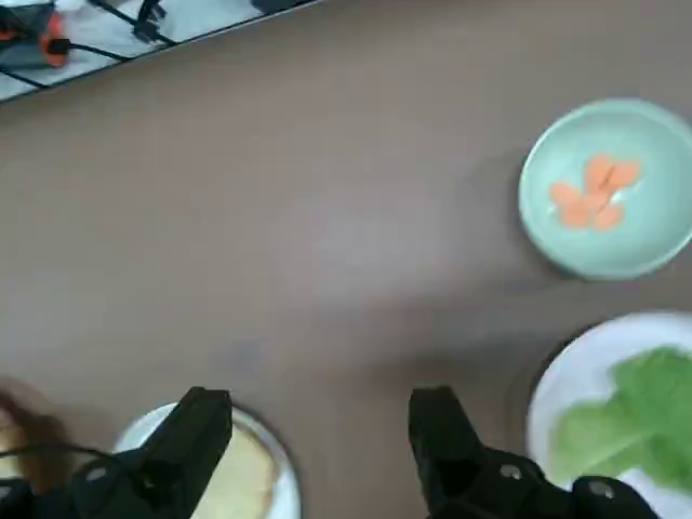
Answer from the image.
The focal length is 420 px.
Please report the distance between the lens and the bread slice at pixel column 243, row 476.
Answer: 13.9 inches
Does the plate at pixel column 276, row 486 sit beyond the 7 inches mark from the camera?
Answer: Yes
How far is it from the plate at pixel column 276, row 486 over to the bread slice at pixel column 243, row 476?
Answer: 1.2 inches
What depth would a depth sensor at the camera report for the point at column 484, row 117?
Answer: 13.8 inches
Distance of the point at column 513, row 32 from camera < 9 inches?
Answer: No
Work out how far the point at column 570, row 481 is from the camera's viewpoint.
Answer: 12.8 inches
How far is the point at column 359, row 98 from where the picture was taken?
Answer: 14.5 inches
